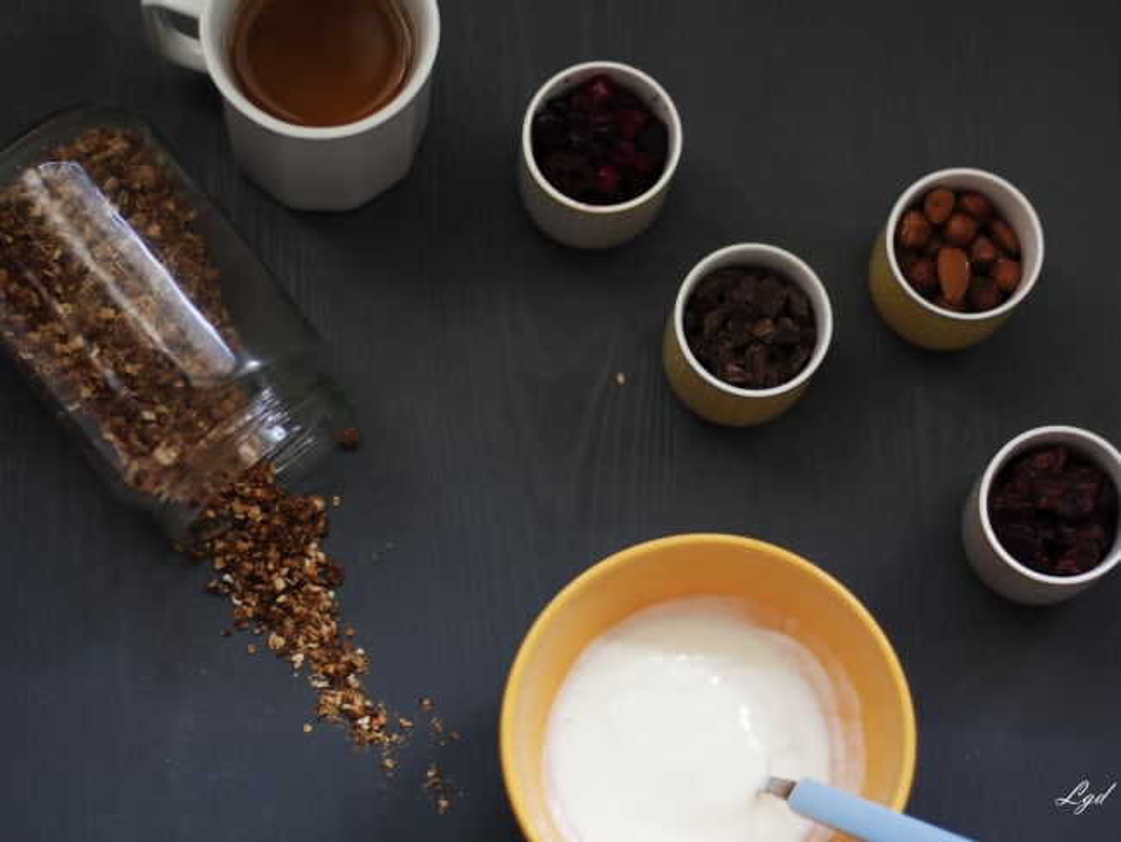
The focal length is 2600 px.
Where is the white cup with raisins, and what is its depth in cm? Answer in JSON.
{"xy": [597, 154], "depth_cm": 88.0}
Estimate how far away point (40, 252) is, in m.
0.853
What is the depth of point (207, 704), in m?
0.877
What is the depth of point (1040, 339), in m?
0.914
